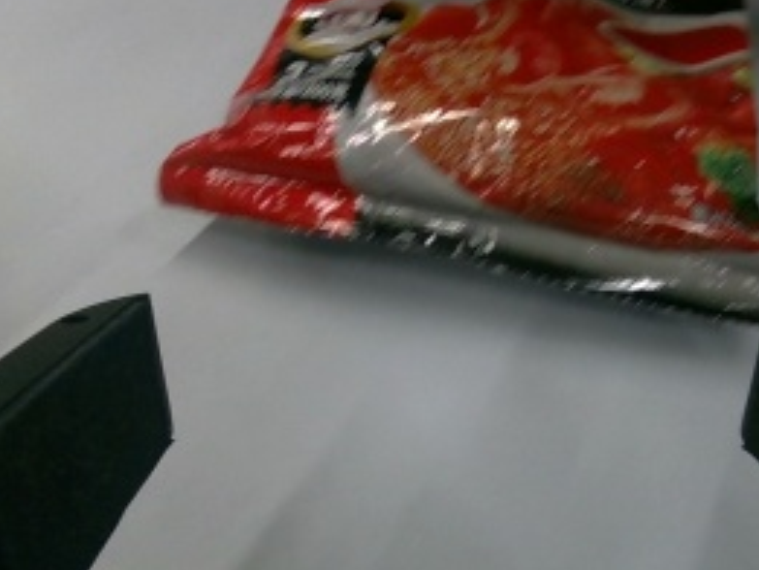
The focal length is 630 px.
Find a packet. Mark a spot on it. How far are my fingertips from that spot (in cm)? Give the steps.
Where the fingertips would meet: pixel (469, 348), depth ≈ 11.2 cm
Packet: pixel (504, 126), depth ≈ 15.2 cm
Ahead = object depth - fingertip depth = 15.2 - 11.2 = 4.0 cm
Right of the fingertips ≈ 1.2 cm
Down from the fingertips ≈ -5.3 cm
Total distance = √(ahead² + right² + down²) = √(4.0² + 1.2² + (-5.3)²) = 6.7 cm
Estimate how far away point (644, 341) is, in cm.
16.5
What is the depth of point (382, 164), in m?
0.150
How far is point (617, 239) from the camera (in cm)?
14.9
